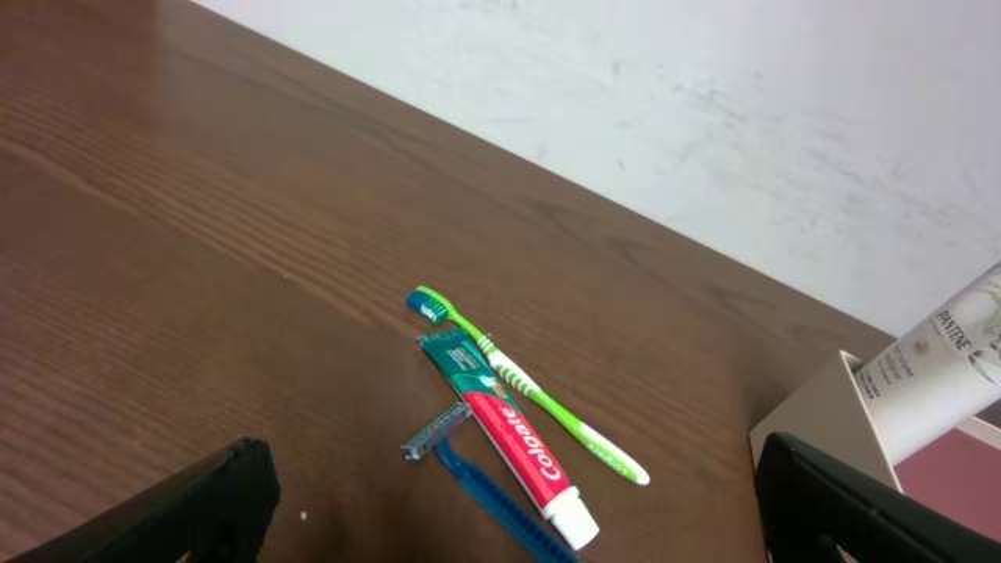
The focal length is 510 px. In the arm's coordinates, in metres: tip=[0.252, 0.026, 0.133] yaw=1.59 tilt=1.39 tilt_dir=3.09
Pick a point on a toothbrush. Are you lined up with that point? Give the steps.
Toothbrush: pixel (426, 299)
Spot straight below the gripper: below the image
Offset right in the image ~ 0.000 m
Offset up in the image ~ 0.203 m
Image right, in the arm's axes = (cos(yaw), sin(yaw)) = (cos(1.59), sin(1.59)) = (-0.019, 1.000)
Image up, in the arm's axes = (-sin(yaw), cos(yaw)) = (-1.000, -0.019)
Move = offset right * image right + offset up * image up = 0.000 * (-0.019, 1.000) + 0.203 * (-1.000, -0.019) = (-0.203, -0.004) m
Target = tip + move = (0.252, 0.026) + (-0.203, -0.004) = (0.049, 0.022) m
Length of the move = sqrt((-0.203)**2 + (-0.004)**2) = 0.203 m
Lined up (within 0.02 m)? 0.203 >= 0.02, so no
